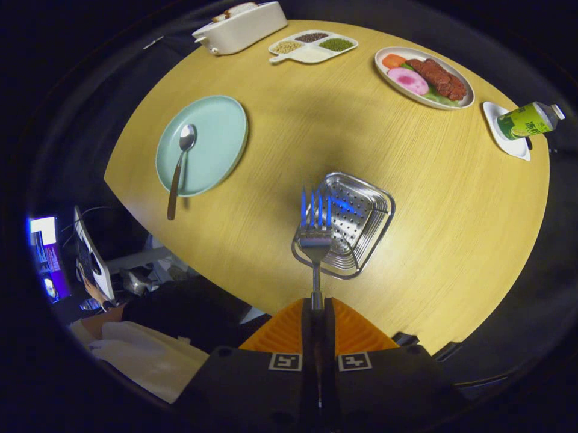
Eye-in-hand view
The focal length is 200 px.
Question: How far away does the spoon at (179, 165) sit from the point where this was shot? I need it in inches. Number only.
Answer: 12.0

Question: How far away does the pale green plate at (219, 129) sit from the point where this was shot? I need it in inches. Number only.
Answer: 11.7

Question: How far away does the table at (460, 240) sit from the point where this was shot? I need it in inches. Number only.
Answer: 8.6

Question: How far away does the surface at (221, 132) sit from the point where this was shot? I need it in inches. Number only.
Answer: 11.7

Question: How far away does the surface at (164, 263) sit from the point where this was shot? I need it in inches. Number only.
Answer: 55.6

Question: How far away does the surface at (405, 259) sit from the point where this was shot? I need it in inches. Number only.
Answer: 9.6

